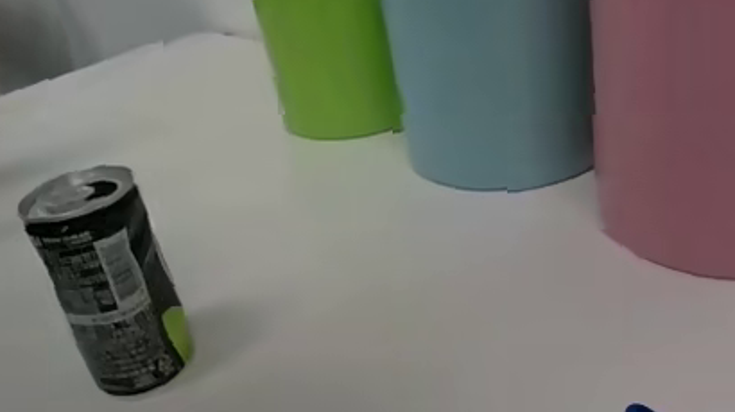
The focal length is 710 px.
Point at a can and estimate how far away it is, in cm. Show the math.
Location: (108, 280)
Edges: (67, 174), (153, 388)
Apparent size = sqrt((153 - 67)^2 + (388 - 174)^2) = 231 px
Physical size ≈ 11.2 cm
Distance = focal length * physical size / apparent size = 710 * 11.2 / 231 = 34.4 cm
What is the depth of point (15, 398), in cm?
36.2
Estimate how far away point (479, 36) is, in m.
0.421
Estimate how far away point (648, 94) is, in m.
0.335
